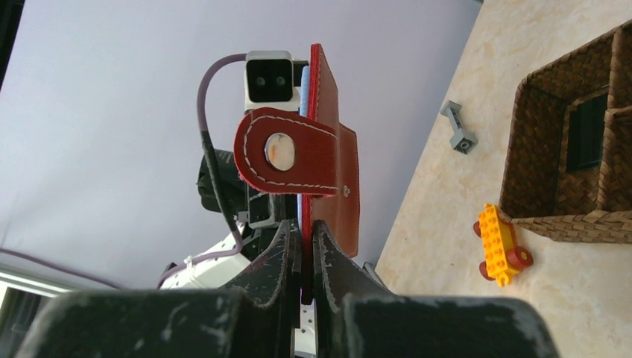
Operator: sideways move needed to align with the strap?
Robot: left by 0.008 m
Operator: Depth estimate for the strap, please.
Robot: 0.108 m
